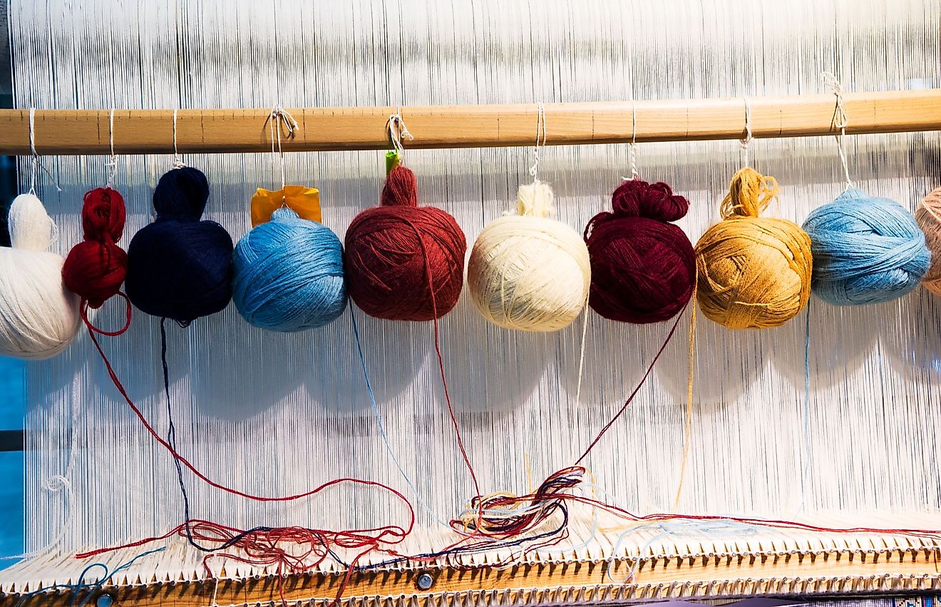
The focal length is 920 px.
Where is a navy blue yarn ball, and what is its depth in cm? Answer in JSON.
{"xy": [181, 253], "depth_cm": 70.4}
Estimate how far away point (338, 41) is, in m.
0.816
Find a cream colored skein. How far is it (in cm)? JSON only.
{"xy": [530, 267], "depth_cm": 71.2}
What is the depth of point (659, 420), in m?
0.834
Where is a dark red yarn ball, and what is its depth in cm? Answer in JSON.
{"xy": [403, 256], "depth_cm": 70.9}
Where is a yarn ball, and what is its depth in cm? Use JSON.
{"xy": [752, 259], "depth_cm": 74.0}
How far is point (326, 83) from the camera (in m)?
0.815
